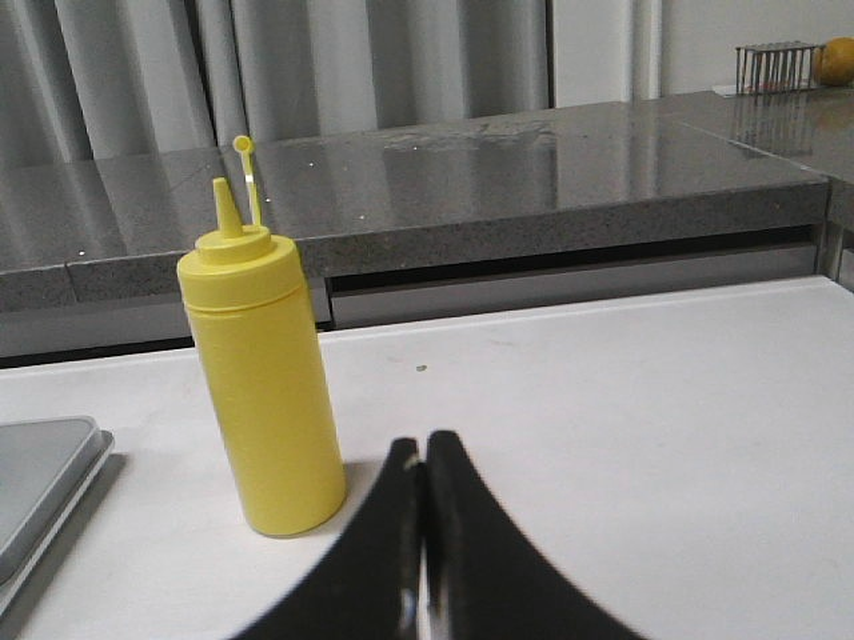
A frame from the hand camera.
Input: fingertips to the bottle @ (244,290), forward component along the gripper's pointing direction only? Use a full sentence.
Output: Counting only the direction the gripper points, the bottle is ahead of the jaw tips by 19.9 cm.
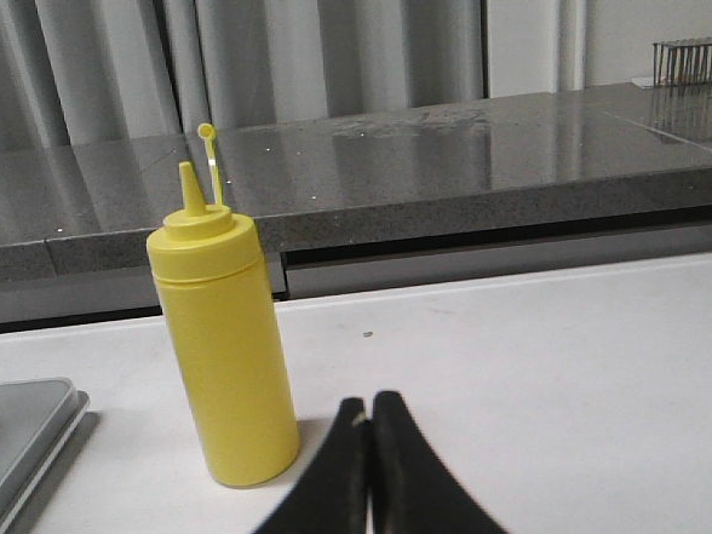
Input: fingertips to the bottle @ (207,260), forward component along the gripper's pointing direction only? Use a full sentence.
Output: Counting only the direction the gripper points, the bottle is ahead of the jaw tips by 19.9 cm.
